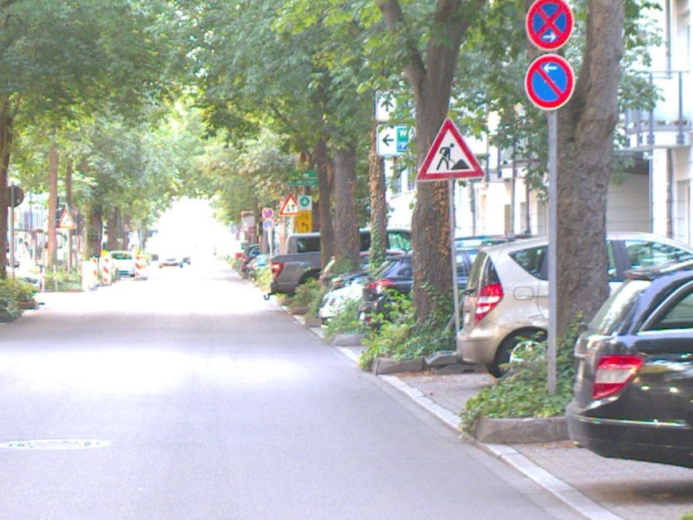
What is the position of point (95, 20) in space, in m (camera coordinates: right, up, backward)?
(-5.29, 5.03, -58.83)

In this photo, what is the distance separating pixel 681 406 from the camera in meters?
16.2

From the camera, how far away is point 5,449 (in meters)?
21.1

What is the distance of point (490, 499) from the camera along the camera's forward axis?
1713cm

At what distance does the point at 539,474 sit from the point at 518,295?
10.1 m

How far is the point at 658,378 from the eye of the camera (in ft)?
53.3

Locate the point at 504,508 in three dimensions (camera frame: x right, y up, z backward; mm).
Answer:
(926, -1451, -16496)

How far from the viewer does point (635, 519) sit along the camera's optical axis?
15.7 meters

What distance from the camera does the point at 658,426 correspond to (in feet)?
53.2

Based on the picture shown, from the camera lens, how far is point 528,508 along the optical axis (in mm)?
16447

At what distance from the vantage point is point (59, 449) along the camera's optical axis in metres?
21.1

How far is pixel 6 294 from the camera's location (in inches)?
2421

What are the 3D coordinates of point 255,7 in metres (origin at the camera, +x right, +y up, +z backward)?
(-1.56, 4.33, -48.27)
